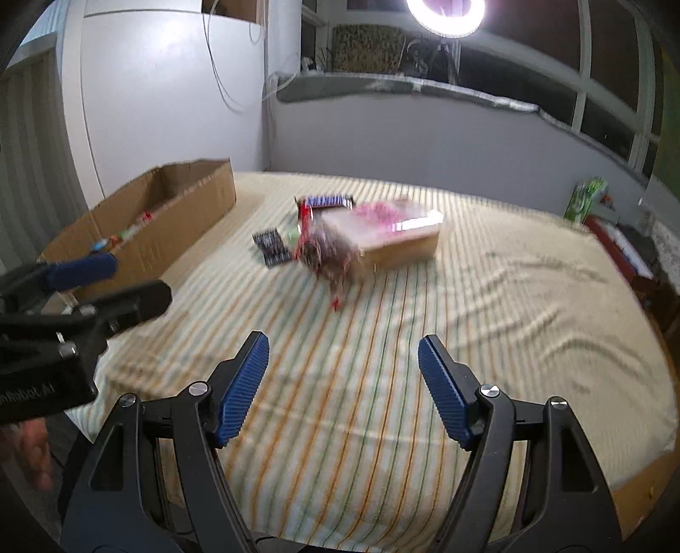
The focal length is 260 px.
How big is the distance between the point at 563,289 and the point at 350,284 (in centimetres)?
23.7

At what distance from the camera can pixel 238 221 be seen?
0.30m

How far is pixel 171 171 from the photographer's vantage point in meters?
0.32

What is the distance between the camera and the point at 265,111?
0.70m

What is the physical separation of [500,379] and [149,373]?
0.24 metres

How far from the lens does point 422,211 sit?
0.25 metres

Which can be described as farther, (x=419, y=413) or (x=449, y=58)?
(x=449, y=58)

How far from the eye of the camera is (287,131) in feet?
2.42

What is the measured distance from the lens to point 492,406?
60mm

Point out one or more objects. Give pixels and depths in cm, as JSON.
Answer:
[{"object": "pink-topped box", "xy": [382, 232], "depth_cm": 22.1}, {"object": "dark packet", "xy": [272, 246], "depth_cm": 24.6}]

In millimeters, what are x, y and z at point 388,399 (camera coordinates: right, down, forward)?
(29, 77, 141)

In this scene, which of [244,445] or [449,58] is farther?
[449,58]

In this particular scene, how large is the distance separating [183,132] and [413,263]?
51.1 cm

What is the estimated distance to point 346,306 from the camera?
198 millimetres

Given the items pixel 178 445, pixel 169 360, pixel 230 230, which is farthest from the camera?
pixel 230 230

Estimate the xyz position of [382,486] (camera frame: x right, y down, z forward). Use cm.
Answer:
(2.1, 11.2, 9.9)

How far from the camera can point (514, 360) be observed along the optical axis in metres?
0.15

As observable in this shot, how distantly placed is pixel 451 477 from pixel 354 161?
801 millimetres
